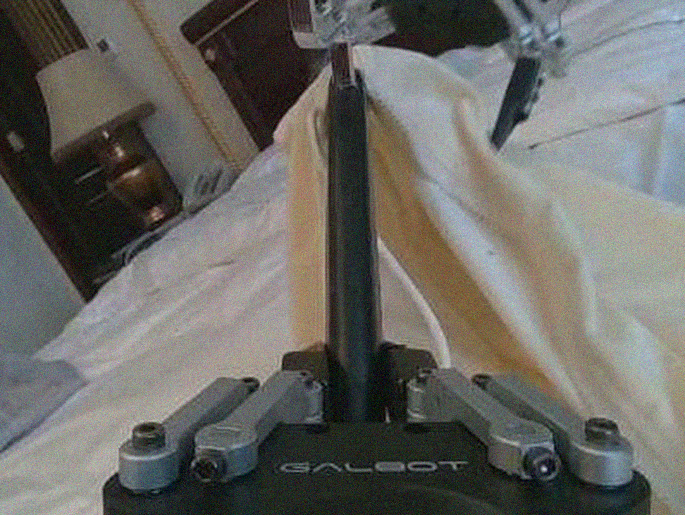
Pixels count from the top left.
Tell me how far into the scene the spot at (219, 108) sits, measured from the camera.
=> around 2.53 meters
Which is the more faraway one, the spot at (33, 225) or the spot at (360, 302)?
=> the spot at (33, 225)
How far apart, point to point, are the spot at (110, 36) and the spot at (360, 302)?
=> around 2.72 meters
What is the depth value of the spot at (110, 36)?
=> around 2.62 meters
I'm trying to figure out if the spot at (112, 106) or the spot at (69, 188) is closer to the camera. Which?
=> the spot at (112, 106)
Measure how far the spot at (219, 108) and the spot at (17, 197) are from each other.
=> around 1.64 meters
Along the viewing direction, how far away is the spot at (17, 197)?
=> around 3.54 meters
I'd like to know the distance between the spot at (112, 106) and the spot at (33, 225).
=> around 1.49 meters
